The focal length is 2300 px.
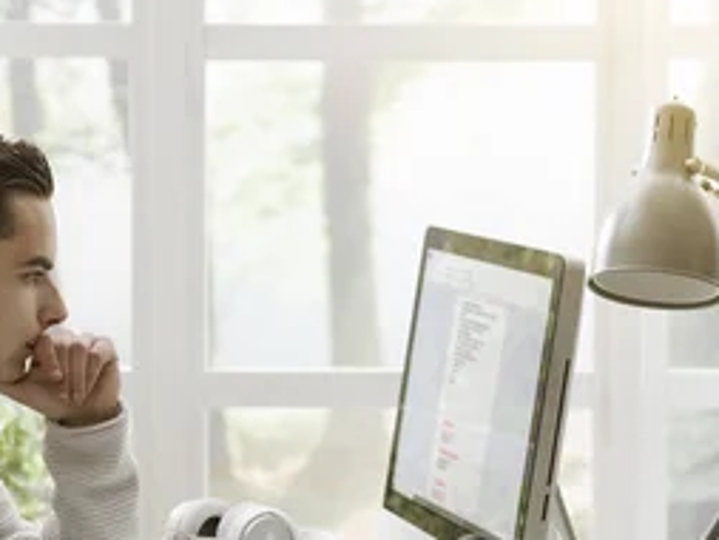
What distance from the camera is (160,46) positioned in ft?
11.3

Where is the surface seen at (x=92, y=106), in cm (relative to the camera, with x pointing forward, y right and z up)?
(346, -40, 24)

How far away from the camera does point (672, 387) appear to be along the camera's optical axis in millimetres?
3422

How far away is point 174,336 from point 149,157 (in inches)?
10.6

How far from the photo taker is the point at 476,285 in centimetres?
235

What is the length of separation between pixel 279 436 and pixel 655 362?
0.57 meters

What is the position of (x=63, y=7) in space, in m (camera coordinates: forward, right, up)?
(3.45, -0.44, 0.39)

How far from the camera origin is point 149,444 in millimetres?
3426

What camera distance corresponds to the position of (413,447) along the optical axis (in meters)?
2.50

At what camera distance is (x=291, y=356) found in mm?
3466

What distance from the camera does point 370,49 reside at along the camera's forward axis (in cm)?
344

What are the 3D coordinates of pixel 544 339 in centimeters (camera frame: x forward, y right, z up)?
(214, 17, -6)

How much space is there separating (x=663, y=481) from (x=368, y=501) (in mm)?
443

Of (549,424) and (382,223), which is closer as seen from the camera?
(549,424)

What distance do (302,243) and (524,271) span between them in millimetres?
1257

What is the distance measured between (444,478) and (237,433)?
1.12 m

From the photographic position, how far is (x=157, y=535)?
11.1 feet

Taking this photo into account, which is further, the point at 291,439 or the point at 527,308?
the point at 291,439

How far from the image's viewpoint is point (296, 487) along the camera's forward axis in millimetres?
3463

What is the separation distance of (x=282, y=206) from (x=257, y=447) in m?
0.37

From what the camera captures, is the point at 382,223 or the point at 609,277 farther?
the point at 382,223
